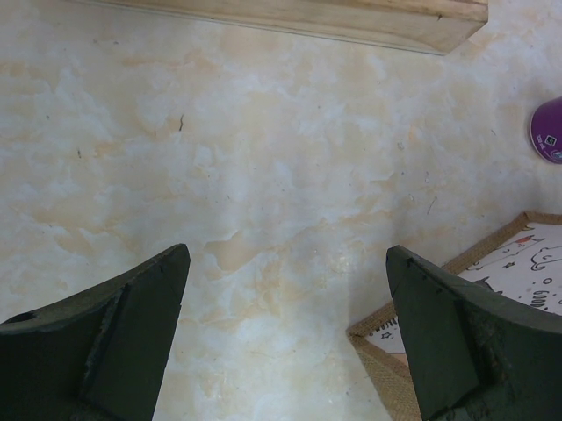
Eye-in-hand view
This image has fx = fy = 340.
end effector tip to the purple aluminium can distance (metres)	0.33
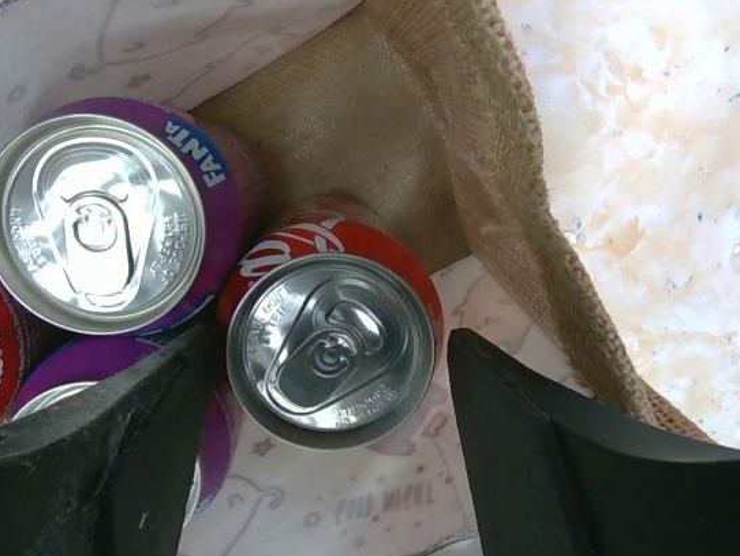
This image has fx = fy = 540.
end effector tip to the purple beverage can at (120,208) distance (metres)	0.06
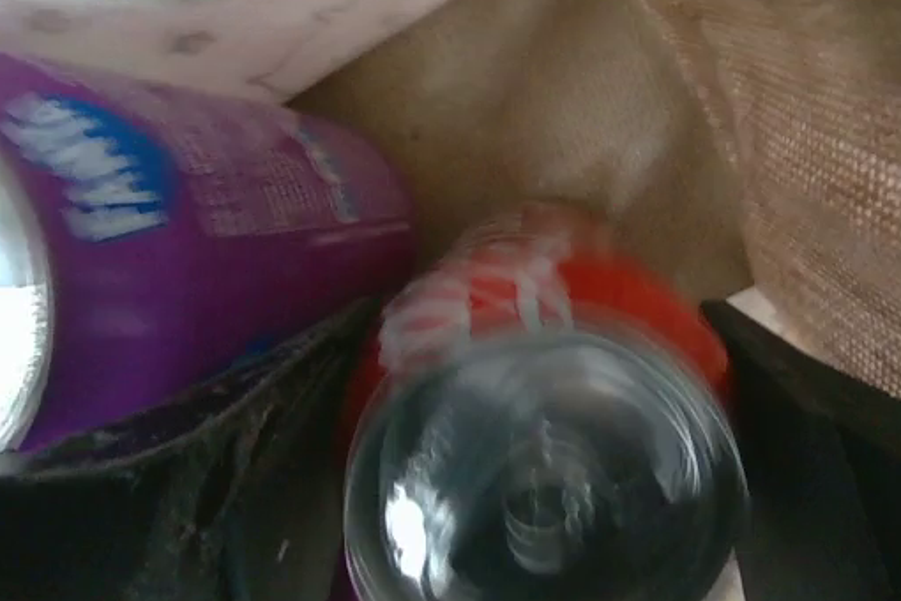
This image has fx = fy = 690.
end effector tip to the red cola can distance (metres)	0.06
